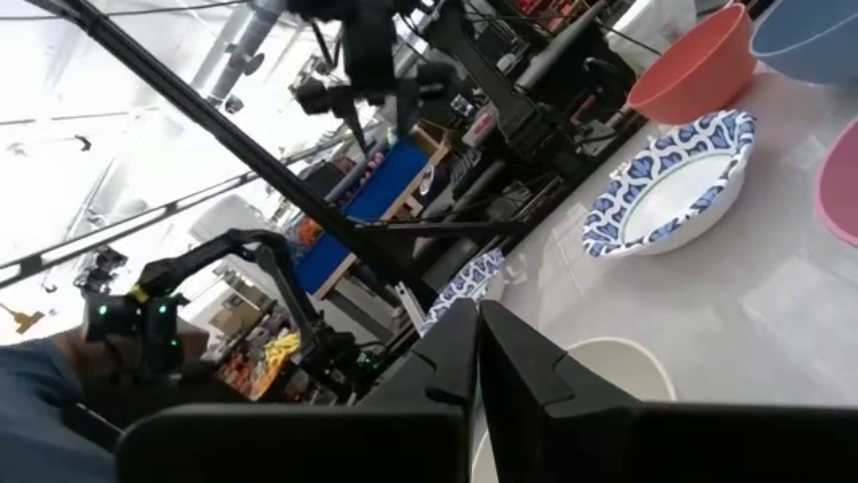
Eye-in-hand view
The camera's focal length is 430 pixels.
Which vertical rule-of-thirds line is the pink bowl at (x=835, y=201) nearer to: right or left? Right.
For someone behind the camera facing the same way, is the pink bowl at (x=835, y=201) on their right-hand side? Yes.
